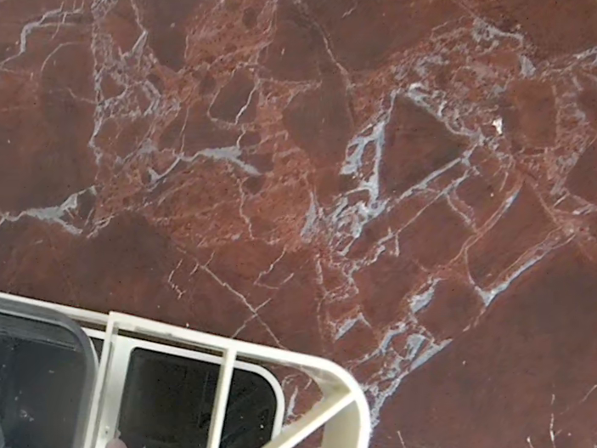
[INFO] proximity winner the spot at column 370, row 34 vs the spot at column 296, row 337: The spot at column 296, row 337
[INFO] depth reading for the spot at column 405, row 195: 11.9 inches
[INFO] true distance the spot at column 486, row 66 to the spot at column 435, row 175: 2.2 inches
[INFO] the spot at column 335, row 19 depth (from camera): 12.4 inches
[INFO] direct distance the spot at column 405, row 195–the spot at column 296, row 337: 3.2 inches
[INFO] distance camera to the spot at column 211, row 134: 11.3 inches
